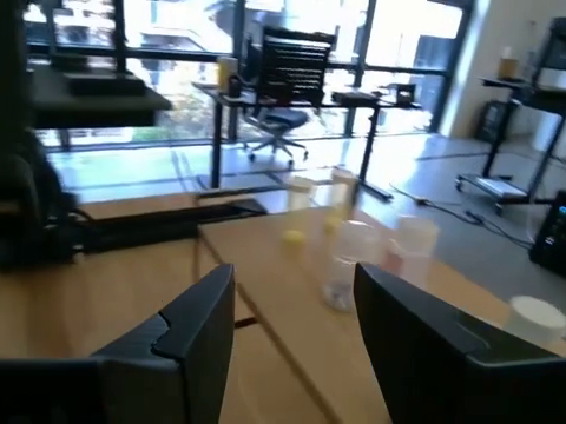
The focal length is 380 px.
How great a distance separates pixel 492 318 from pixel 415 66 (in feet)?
15.768

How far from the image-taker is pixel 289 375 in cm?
41.1

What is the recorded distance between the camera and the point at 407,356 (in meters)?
0.077

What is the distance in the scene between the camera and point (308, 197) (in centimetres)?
35.1

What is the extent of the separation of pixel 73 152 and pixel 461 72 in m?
4.320

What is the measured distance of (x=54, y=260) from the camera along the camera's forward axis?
531mm

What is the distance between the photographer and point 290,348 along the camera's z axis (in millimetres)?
250

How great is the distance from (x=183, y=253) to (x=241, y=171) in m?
2.804

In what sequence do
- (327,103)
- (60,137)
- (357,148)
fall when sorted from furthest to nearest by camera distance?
(357,148) → (60,137) → (327,103)

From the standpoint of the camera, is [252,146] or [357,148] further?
[357,148]

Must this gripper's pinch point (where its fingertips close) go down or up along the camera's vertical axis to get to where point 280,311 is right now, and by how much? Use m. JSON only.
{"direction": "down", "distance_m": 0.055}

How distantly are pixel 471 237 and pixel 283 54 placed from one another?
1.740 m

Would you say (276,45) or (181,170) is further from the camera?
(181,170)

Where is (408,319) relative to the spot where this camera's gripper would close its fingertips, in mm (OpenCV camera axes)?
(19, 3, -34)

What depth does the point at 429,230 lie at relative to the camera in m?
0.301

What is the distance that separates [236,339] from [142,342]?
407 mm

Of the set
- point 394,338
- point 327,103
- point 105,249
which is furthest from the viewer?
point 327,103

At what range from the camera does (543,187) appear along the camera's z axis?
323.4 centimetres

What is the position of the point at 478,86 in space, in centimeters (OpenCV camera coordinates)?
(231.5, -149.4, 463.1)

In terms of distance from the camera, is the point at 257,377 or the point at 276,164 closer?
the point at 257,377

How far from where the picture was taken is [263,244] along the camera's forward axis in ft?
1.201

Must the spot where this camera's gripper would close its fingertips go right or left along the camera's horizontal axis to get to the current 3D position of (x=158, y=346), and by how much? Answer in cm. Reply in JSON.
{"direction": "left", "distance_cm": 2.5}

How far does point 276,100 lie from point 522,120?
3.627 metres

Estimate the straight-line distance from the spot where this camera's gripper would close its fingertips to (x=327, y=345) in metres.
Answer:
0.166

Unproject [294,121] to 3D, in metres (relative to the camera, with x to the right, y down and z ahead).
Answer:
(0.103, -0.858, 3.646)

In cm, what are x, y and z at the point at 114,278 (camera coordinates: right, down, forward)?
(-23.3, 9.2, 51.7)

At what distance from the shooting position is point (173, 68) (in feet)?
11.379
